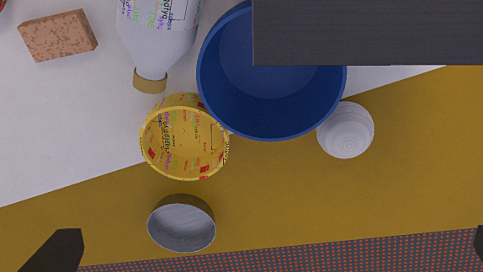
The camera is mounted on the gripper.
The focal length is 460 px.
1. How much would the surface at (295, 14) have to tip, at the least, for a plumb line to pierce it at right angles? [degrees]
Roughly 0 degrees.
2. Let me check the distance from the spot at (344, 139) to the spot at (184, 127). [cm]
Roughly 16.7 centimetres.
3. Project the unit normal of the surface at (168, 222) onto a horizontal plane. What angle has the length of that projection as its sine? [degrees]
Roughly 0 degrees.
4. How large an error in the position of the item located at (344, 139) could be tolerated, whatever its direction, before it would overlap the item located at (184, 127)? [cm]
Roughly 8.7 centimetres.
